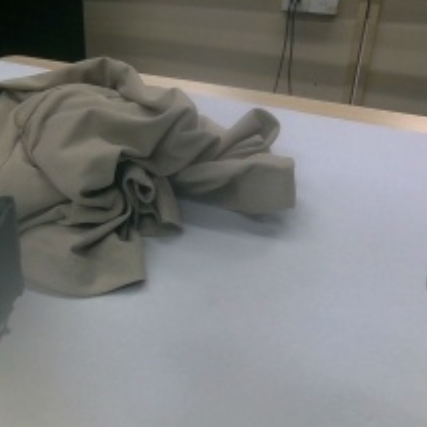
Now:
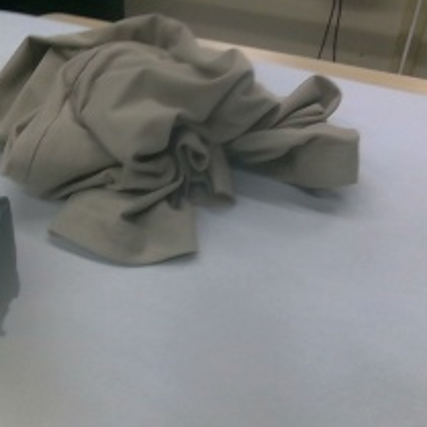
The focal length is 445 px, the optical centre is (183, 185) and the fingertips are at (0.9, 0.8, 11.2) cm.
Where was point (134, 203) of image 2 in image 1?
[84, 237]
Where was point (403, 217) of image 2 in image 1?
[342, 237]
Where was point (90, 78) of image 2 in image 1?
[41, 119]
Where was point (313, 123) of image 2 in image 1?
[254, 153]
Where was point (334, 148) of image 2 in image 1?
[271, 175]
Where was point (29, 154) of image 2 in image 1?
out of view
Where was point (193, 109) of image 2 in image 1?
[137, 145]
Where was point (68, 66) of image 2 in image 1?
[20, 108]
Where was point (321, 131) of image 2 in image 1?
[260, 160]
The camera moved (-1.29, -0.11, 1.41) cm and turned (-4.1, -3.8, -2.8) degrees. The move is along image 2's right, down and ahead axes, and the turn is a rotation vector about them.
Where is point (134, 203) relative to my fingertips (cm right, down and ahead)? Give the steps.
Same point in image 1: (84, 237)
Lens distortion: small
Corrected for the turn = (84, 237) rotated by (4.1, 3.8, 2.8) degrees = (113, 200)
Parallax in x = 113 - 134 = -21 px
Pixels from centre = 113 - 183 = -70 px
Depth = (focal length × move right - pixels from centre × move ahead) / parallax = (445 × (-1.29) - (-70) × 1.41) / (-21) = (-574.05 - (-98.7)) / (-21) = -475.35 / (-21) = 22.6 cm
Right of the camera = (x - centre x) × depth / focal length = (134 - 183) × 22.6 / 445 = -2.5 cm
Down from the camera = (y - centre y) × depth / focal length = (203 - 185) × 22.6 / 445 = 0.9 cm
From the fingertips = (right, down, depth) - fingertips = (-2.5, 0.9, 22.6) - (0.9, 0.8, 11.2) = (-3.4, 0.1, 11.4) cm
Between the fingers? no
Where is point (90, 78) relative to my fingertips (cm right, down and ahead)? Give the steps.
Same point in image 1: (41, 119)
Lens distortion: small, but there's too little parallax to triangulate reliably
Estimated depth ≈ 25.9 cm
Right of the camera = (x - centre x) × depth / focal length = (90 - 183) × 25.9 / 445 = -5.4 cm
Down from the camera = (y - centre y) × depth / focal length = (78 - 185) × 25.9 / 445 = -6.2 cm
From the fingertips = (right, down, depth) - fingertips = (-5.4, -6.2, 25.9) - (0.9, 0.8, 11.2) = (-6.3, -7.0, 14.7) cm
Between the fingers? no
